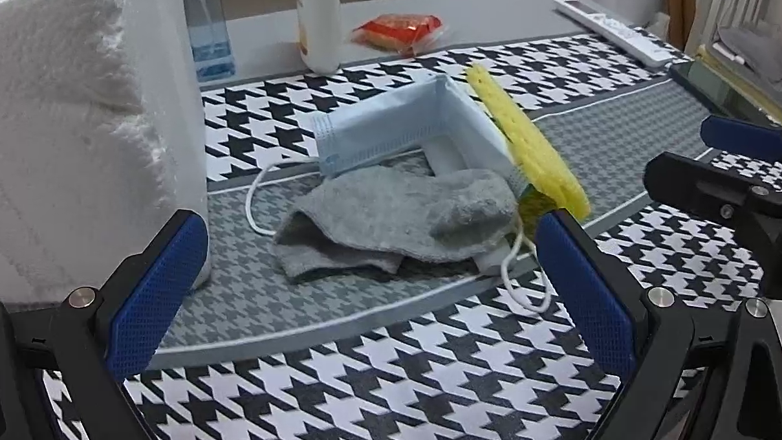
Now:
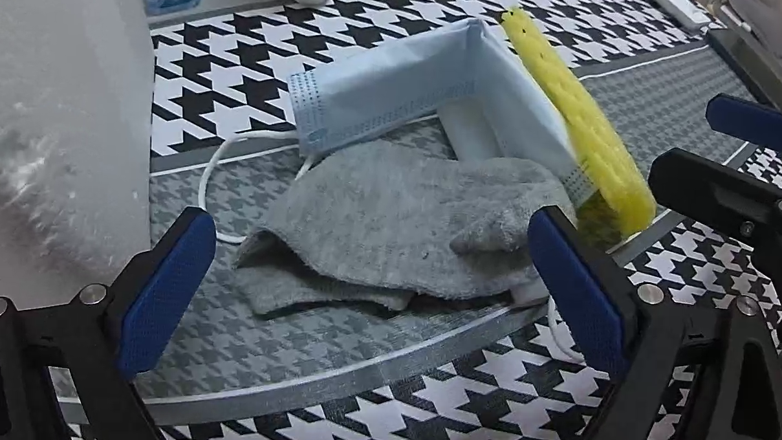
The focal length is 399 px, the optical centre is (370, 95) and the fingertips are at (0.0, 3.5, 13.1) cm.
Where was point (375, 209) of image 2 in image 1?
[372, 204]
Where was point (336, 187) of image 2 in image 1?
[346, 190]
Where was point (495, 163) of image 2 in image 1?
[459, 173]
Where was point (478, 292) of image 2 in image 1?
[448, 258]
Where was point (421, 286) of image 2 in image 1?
[404, 249]
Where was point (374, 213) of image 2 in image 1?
[371, 207]
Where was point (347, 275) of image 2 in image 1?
[353, 242]
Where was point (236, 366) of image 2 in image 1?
[272, 317]
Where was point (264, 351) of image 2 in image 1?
[293, 306]
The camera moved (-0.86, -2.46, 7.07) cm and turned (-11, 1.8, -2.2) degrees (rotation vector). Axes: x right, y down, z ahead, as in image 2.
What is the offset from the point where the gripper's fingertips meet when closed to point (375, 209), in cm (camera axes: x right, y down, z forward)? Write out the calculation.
Same point in image 1: (372, 204)
Lens distortion: small
Without the rotation = (372, 204) rotated by (11, -1.8, 2.2) degrees = (357, 125)
Disparity in y = 125 - 209 = -84 px
Pixels from centre = 125 - 95 = 30 px
Depth = (focal length * move down - pixels from centre * move ahead) / disparity = (399 * (-2.46) - 30 * 7.07) / (-84) = (-981.54 - 212.1) / (-84) = -1193.64 / (-84) = 14.2 cm
Right of the camera = (x - centre x) * depth / focal length = (375 - 370) * 14.2 / 399 = 0.2 cm
Down from the camera = (y - centre y) * depth / focal length = (209 - 95) * 14.2 / 399 = 4.1 cm
From the fingertips = (right, down, depth) - fingertips = (0.2, 4.1, 14.2) - (0.0, 3.5, 13.1) = (0.2, 0.6, 1.1) cm
Is that point where the fingertips would close? maybe
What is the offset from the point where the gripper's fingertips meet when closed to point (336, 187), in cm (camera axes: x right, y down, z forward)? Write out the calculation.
Same point in image 1: (346, 190)
Lens distortion: small
Without the rotation = (346, 190) rotated by (11, -1.8, 2.2) degrees = (332, 111)
Disparity in y = 111 - 187 = -76 px
Pixels from centre = 111 - 95 = 16 px
Depth = (focal length * move down - pixels from centre * move ahead) / disparity = (399 * (-2.46) - 16 * 7.07) / (-76) = (-981.54 - 113.12) / (-76) = -1094.66 / (-76) = 14.4 cm
Right of the camera = (x - centre x) * depth / focal length = (336 - 370) * 14.4 / 399 = -1.2 cm
Down from the camera = (y - centre y) * depth / focal length = (187 - 95) * 14.4 / 399 = 3.3 cm
From the fingertips = (right, down, depth) - fingertips = (-1.2, 3.3, 14.4) - (0.0, 3.5, 13.1) = (-1.2, -0.2, 1.3) cm
Is that point where the fingertips would close? maybe
